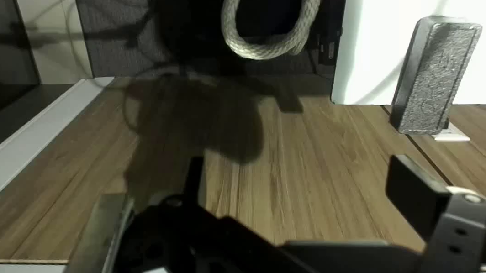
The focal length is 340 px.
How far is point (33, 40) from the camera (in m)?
1.28
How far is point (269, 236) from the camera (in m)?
0.59
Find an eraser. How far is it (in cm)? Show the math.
Location: (437, 73)
Opposite edges: (410, 134), (452, 17)
Apparent size = sqrt((452 - 410)**2 + (134 - 17)**2) = 124 px
Actual size ~ 13.4 cm
Depth = focal length * actual size / apparent size = 340 * 13.4 / 124 = 36.7 cm
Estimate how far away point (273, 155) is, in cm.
81.3
